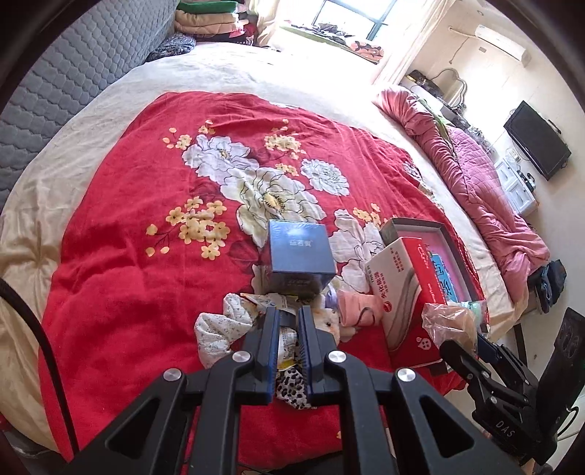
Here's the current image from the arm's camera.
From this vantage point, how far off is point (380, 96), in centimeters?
About 90 cm
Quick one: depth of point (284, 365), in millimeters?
About 218 mm
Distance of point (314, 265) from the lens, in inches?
About 10 in
